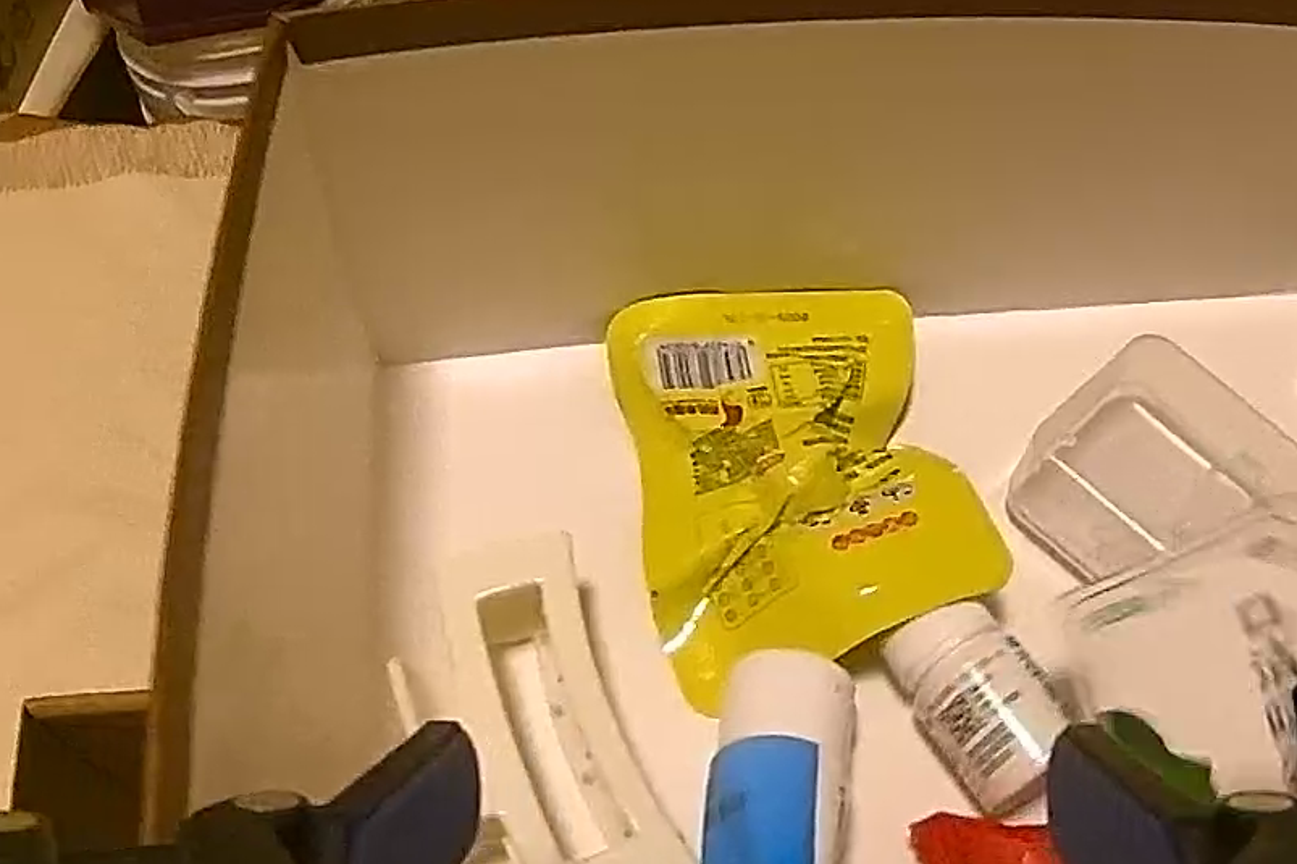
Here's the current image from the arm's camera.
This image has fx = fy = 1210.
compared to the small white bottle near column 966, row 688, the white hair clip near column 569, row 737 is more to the left in this shot.
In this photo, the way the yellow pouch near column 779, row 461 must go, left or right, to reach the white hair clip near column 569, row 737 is left.
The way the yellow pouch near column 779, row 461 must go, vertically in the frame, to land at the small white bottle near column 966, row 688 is down.
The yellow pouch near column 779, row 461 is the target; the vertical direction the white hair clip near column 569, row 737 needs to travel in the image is up.
